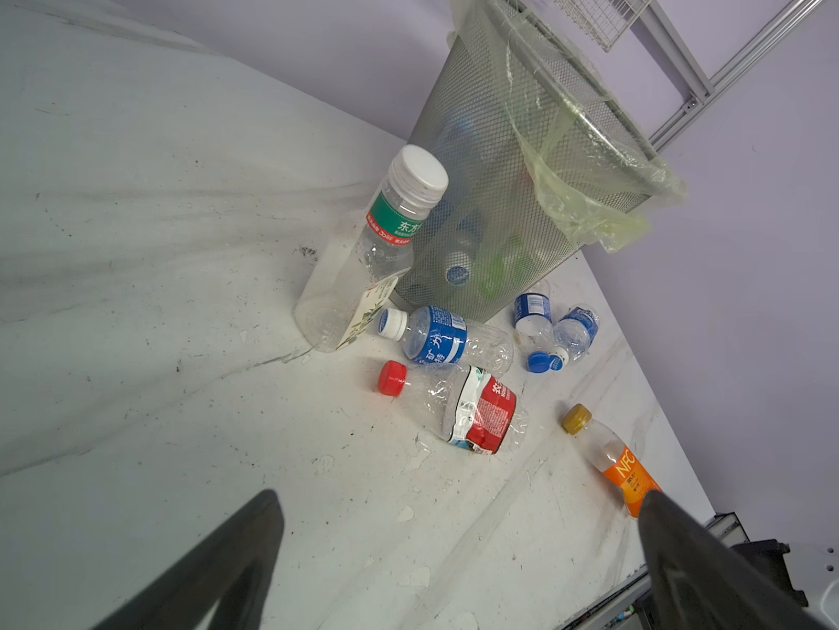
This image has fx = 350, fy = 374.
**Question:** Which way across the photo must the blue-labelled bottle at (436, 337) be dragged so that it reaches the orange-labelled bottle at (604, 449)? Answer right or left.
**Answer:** Right.

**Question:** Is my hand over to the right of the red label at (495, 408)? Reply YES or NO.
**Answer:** NO.

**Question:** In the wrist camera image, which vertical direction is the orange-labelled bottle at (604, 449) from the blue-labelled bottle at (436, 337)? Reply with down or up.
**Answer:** Down.

